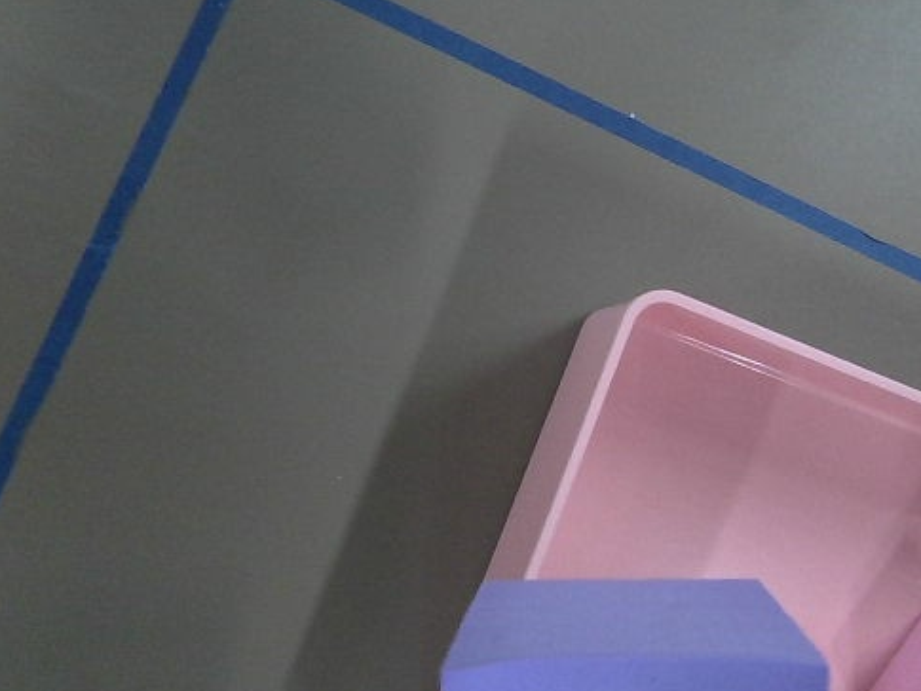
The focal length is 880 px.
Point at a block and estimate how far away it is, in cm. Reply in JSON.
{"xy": [585, 663], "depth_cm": 13.9}
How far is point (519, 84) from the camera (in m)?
0.385
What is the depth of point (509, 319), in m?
0.388
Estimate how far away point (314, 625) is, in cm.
37.8
